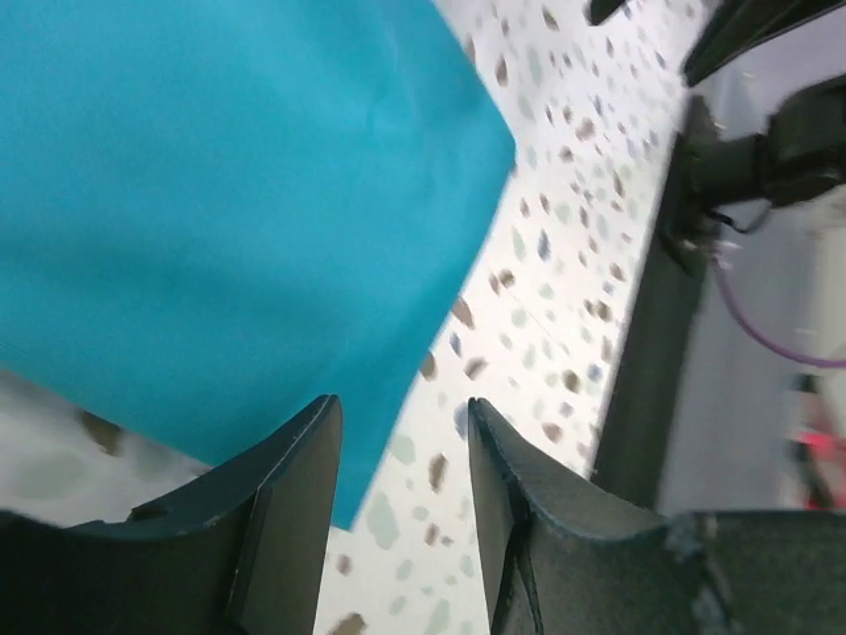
Q1. What's the distance from the claw tips to the teal cloth near 251,188? Roughly is fine.
A1. ~4in.

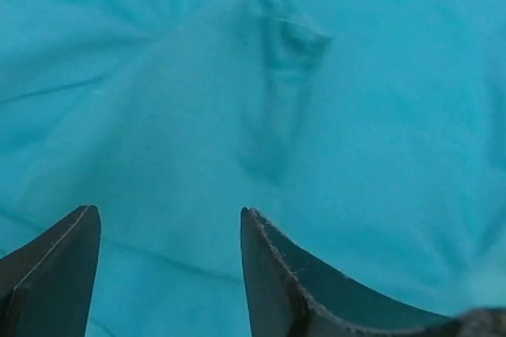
Q2. What's the distance from the claw tips to the teal cloth near 316,39? Roughly is fine.
A2. ~6in.

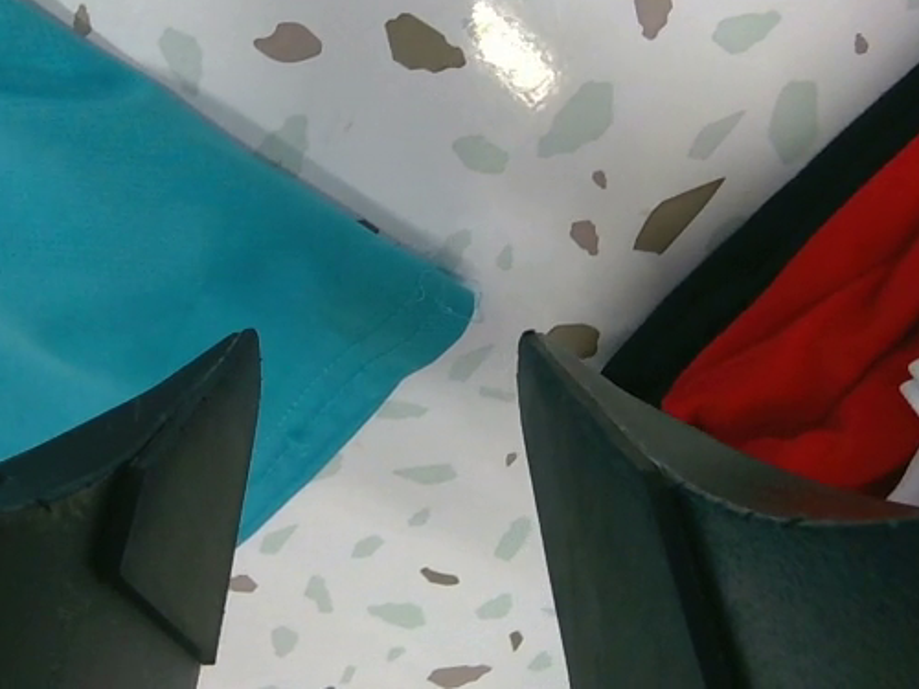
Q3. What's the distance from the claw tips to the teal cloth near 30,234? Roughly is fine.
A3. ~4in.

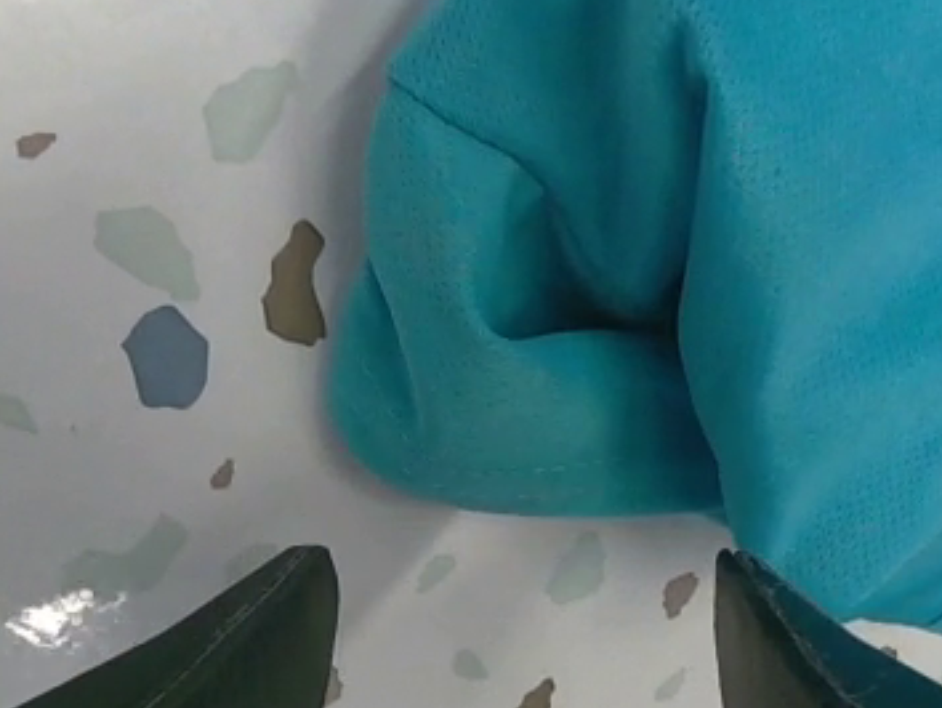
Q4. What's the distance from the claw tips to the teal cloth near 871,174? Roughly is fine.
A4. ~3in.

